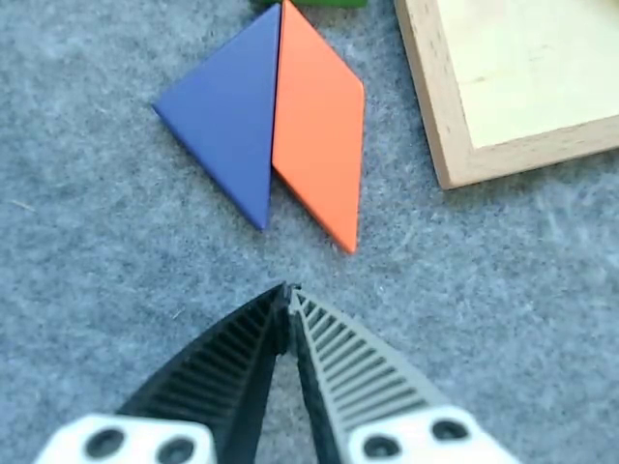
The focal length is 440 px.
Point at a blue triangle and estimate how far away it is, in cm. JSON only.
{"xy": [218, 110], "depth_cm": 11.9}
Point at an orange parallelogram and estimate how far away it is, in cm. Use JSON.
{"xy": [321, 99], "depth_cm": 12.2}
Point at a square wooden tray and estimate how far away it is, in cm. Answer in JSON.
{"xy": [516, 76], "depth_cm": 13.4}
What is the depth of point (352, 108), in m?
0.12
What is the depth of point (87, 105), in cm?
12.6
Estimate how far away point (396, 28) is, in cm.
13.4
